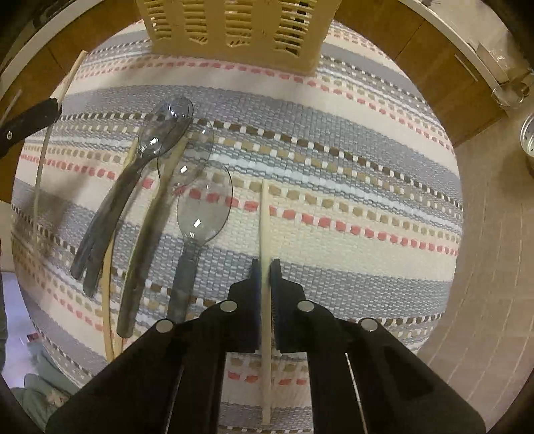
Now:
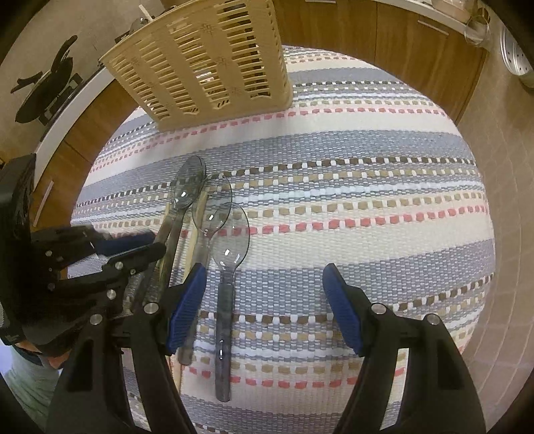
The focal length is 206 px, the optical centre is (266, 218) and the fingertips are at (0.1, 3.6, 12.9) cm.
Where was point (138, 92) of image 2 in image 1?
[146, 3]
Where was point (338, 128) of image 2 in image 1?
[355, 120]
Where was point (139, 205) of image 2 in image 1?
[102, 134]
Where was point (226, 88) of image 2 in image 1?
[252, 28]
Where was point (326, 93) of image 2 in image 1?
[353, 79]
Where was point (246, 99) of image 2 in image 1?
[268, 48]
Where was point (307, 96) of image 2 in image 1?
[333, 73]
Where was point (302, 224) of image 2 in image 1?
[291, 212]
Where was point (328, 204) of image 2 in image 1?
[324, 198]
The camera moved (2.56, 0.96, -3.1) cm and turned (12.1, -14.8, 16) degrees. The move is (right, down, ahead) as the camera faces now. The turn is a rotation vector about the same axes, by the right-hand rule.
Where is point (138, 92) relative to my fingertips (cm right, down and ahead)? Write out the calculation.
In image 1: (146, 3)
Lens distortion: too large to triangulate
Estimated depth ≈ 17.7 cm
Right of the camera ≈ -15.3 cm
Down from the camera ≈ -15.0 cm
From the fingertips = (right, down, depth) - fingertips = (-15.3, -15.0, 17.7) - (0.1, 3.6, 12.9) = (-15.4, -18.6, 4.8) cm
Would the fingertips close on that exact spot? no
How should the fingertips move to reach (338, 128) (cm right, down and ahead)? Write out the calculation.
In image 1: (355, 120)
Lens distortion: significant, but it mostly cancels in the depth
Without the rotation = (355, 120) rotated by (-12.1, 14.8, -16) degrees = (387, 131)
Shift in x = 387 - 338 = 49 px
Pixels from centre = 387 - 266 = 121 px
Depth = (focal length * move right - pixels from centre * move ahead) / shift = (206 * 2.56 - 121 * (-3.1)) / 49 = (527.36 - (-375.1)) / 49 = 902.46 / 49 = 18.4 cm
Right of the camera ≈ 7.2 cm
Down from the camera ≈ -9.0 cm
From the fingertips = (right, down, depth) - fingertips = (7.2, -9.0, 18.4) - (0.1, 3.6, 12.9) = (7.1, -12.6, 5.5) cm
Would the fingertips close on that exact spot? no
